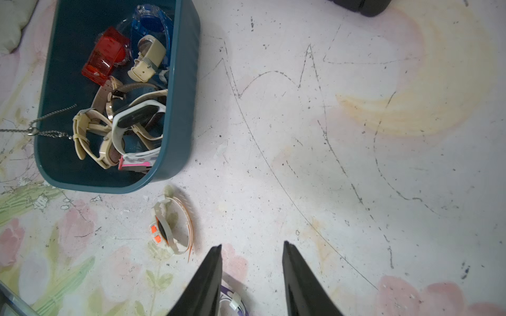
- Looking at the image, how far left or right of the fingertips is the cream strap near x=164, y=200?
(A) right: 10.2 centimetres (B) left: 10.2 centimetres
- B
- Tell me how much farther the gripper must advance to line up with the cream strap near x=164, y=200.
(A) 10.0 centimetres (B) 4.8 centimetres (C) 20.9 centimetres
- A
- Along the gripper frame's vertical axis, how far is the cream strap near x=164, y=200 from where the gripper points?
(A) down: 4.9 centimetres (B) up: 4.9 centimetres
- A
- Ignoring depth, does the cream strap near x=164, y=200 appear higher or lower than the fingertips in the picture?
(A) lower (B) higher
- B
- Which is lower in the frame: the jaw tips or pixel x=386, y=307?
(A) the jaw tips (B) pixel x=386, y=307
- B
